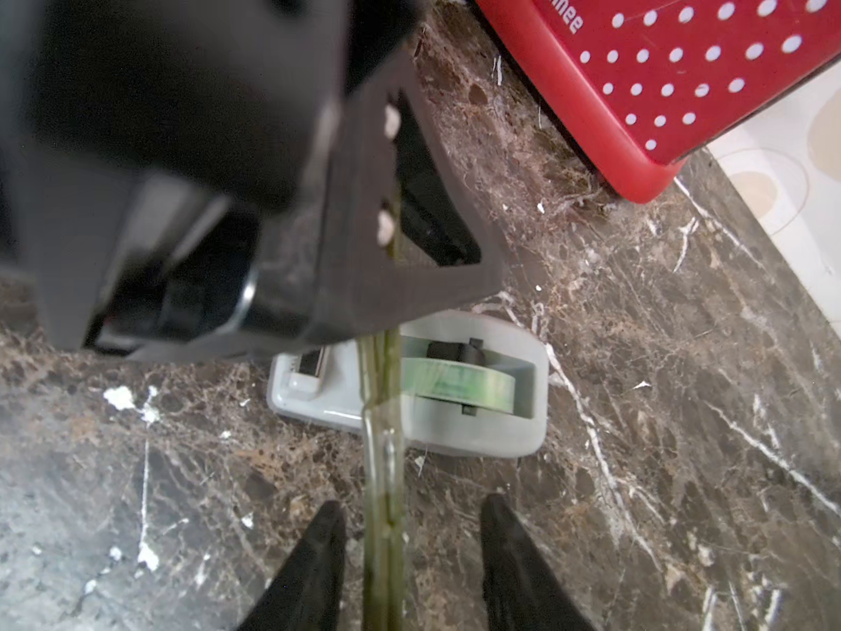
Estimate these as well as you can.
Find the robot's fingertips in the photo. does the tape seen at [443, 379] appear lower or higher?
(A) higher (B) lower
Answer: A
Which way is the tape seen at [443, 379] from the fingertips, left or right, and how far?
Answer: right: 1.1 centimeters
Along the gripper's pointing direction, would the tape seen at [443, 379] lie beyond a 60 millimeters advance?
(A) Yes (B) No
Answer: B
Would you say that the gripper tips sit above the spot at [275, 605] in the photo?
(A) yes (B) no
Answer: A
